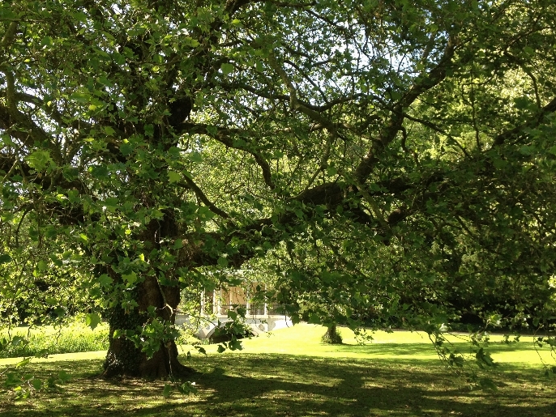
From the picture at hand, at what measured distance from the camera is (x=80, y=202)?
5823 millimetres

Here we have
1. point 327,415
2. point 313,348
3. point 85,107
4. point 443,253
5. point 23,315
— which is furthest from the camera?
point 313,348

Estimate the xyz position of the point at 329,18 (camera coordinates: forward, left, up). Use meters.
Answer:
(10.96, -0.82, 3.05)

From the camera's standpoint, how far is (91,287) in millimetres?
7057

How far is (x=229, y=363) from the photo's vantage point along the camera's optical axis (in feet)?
67.6

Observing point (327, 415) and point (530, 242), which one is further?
point (327, 415)

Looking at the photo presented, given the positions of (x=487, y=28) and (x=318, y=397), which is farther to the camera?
(x=318, y=397)

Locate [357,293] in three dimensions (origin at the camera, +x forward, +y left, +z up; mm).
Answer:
(7375, -862, -921)

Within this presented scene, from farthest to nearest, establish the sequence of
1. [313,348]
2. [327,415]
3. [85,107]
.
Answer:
[313,348] → [327,415] → [85,107]

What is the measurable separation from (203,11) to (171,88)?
2225mm

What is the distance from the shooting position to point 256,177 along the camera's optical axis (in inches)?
481

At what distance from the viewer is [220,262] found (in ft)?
21.4

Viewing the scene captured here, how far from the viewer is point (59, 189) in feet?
20.2

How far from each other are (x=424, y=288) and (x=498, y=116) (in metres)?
3.07

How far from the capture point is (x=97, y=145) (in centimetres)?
578

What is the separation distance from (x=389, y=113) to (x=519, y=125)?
6.64ft

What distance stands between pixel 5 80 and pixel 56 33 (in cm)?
83

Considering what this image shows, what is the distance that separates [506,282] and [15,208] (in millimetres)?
6471

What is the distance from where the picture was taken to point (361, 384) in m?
17.5

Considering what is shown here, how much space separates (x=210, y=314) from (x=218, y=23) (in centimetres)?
420

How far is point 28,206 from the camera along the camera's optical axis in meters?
6.80

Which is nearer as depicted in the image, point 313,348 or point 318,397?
point 318,397

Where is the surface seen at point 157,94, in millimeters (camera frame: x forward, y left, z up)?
(7985, 1421, 1348)
